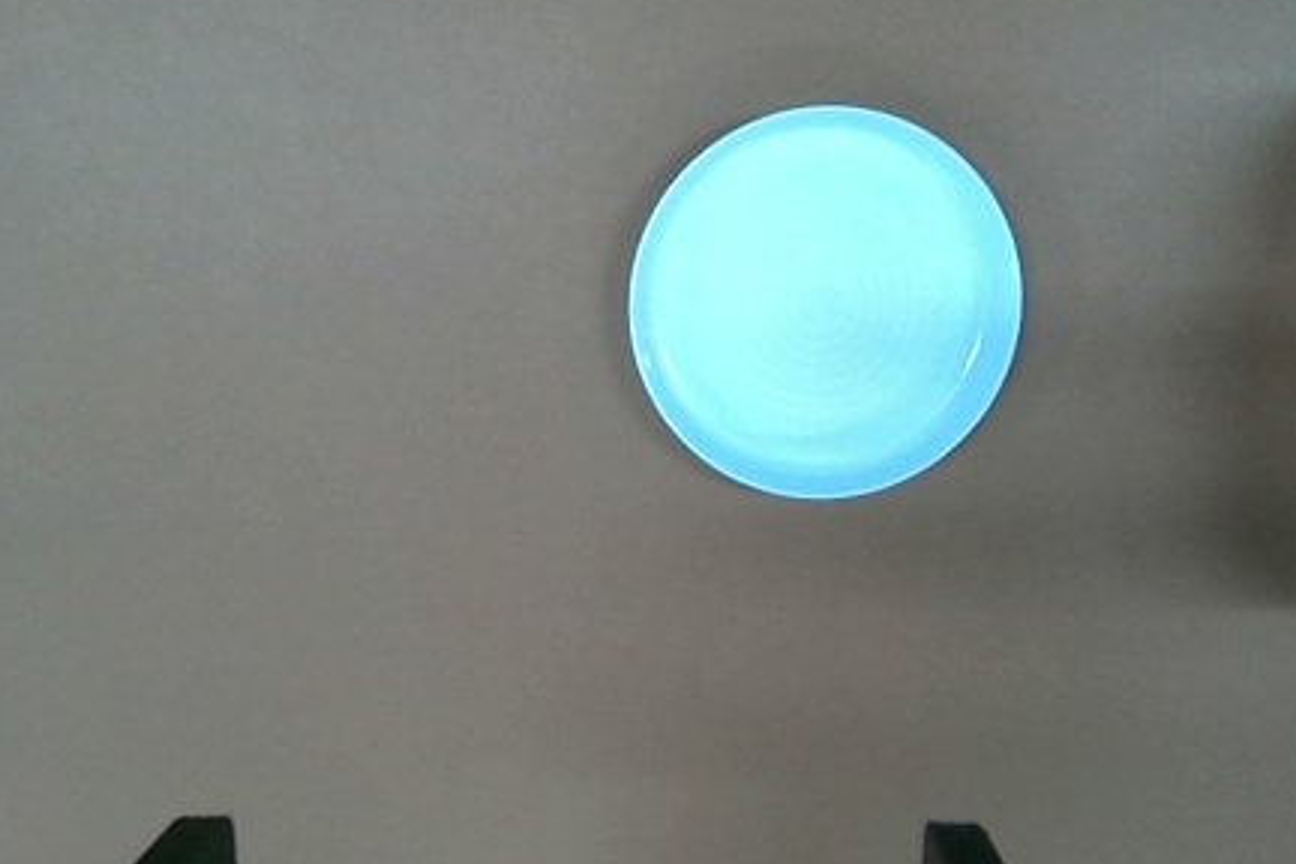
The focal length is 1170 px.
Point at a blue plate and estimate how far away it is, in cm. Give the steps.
Pixel: (826, 286)
Opposite edges: (631, 301), (1021, 301)
Apparent size = 1021 - 631 = 390 px
True size ≈ 18.5 cm
Depth = focal length * true size / apparent size = 1170 * 18.5 / 390 = 55.5 cm
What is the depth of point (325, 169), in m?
0.56
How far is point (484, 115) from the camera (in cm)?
55.4
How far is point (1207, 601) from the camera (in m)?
0.60
